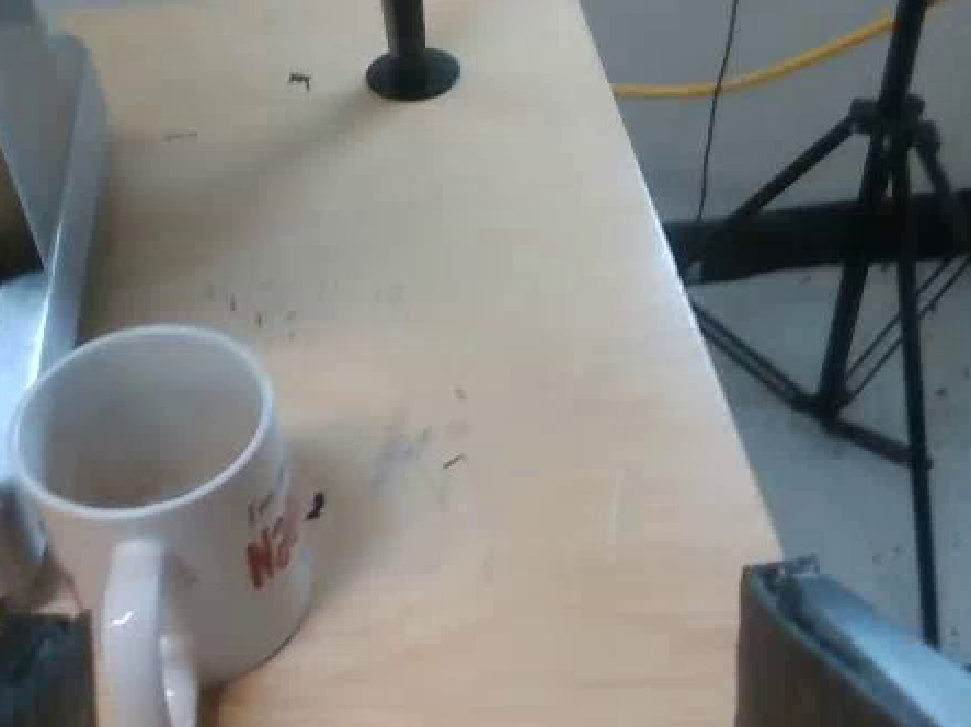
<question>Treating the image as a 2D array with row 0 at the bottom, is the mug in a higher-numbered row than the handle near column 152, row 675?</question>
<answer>Yes</answer>
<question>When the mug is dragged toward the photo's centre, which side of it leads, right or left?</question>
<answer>Right</answer>
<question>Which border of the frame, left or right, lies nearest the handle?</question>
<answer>Left</answer>
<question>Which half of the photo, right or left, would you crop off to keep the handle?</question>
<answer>Right</answer>
